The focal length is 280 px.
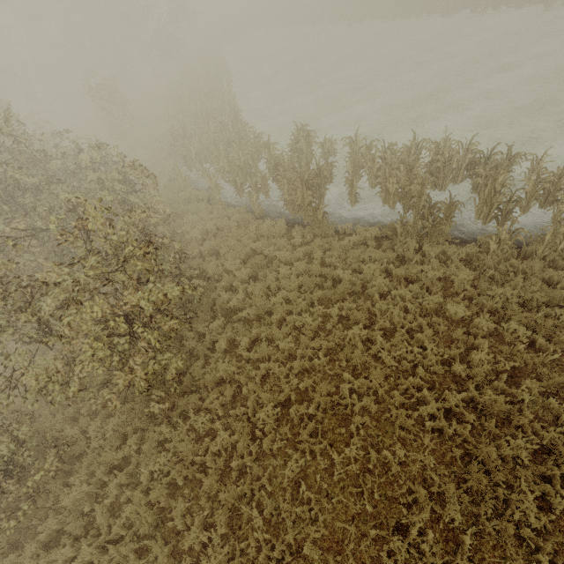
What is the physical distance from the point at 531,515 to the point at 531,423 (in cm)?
171

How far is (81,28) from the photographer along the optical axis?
25453 millimetres

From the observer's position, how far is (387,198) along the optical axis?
1044cm

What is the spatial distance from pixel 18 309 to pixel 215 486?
17.5ft

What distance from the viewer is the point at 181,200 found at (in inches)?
543

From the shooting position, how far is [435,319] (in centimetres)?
736

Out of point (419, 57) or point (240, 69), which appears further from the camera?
point (240, 69)

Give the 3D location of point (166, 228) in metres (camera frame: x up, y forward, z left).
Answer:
(2.13, 11.25, 4.59)

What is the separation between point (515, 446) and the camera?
5.02 m

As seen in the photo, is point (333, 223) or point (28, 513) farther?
point (333, 223)

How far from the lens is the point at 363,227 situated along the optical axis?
9.70 meters

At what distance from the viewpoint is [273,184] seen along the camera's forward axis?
45.4 ft

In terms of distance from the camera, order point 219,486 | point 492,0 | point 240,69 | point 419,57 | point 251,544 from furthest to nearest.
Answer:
point 240,69
point 492,0
point 419,57
point 219,486
point 251,544

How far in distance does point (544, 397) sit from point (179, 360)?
313 inches

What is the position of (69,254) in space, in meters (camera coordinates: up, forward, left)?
(0.90, 9.10, 6.87)

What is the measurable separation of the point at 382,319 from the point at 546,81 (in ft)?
58.6

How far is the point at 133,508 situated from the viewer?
5.72 metres

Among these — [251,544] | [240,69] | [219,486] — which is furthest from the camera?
[240,69]

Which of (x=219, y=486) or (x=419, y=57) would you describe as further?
(x=419, y=57)

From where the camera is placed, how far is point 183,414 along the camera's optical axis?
7398 millimetres

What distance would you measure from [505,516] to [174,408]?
7.24 meters

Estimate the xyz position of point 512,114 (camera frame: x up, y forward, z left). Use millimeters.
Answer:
(8232, 13828, -11300)
